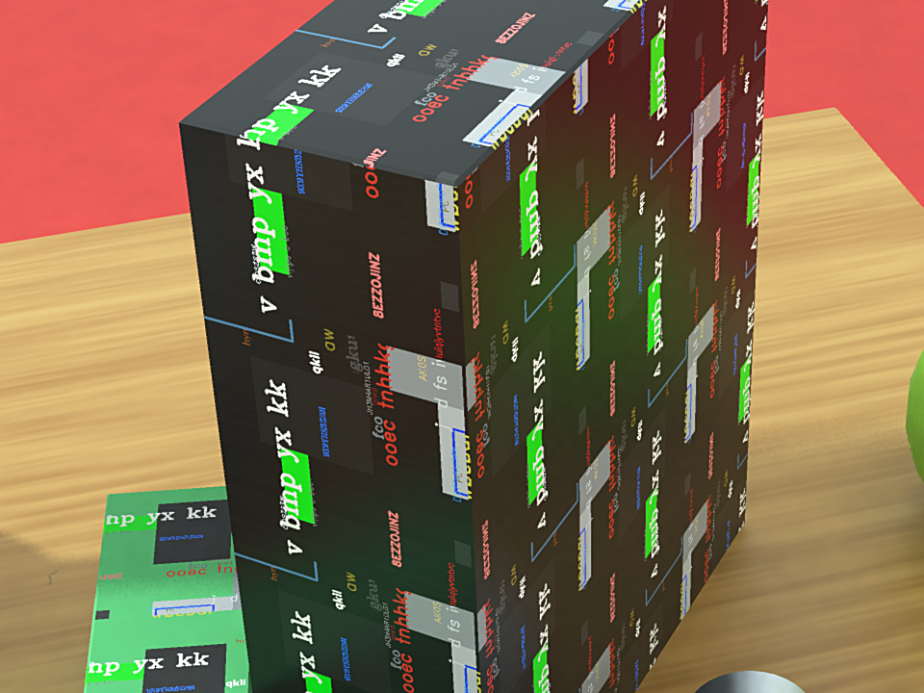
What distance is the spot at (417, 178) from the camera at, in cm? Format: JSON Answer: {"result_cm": 40}
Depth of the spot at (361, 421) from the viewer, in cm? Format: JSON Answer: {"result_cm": 44}
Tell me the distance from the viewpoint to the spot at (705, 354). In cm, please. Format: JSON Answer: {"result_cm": 56}
